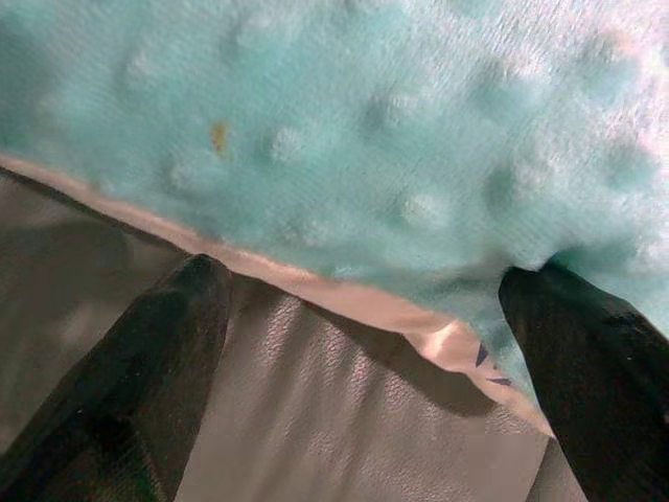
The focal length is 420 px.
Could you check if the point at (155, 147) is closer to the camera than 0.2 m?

yes

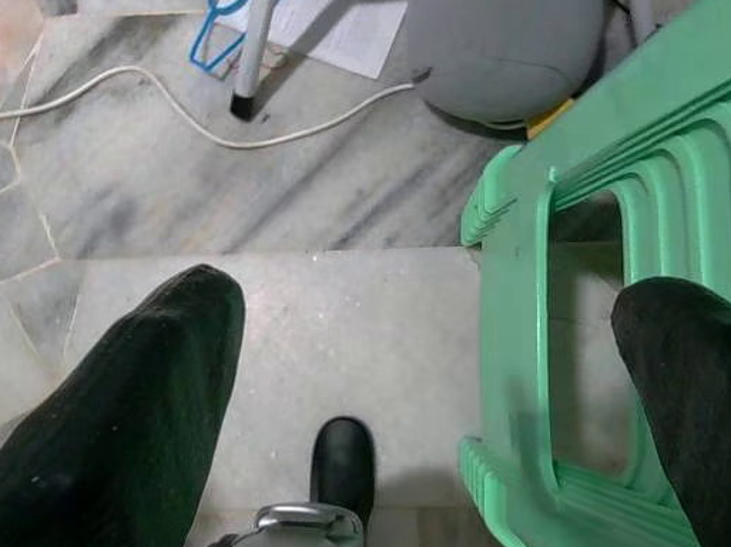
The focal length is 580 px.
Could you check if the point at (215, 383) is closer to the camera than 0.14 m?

yes

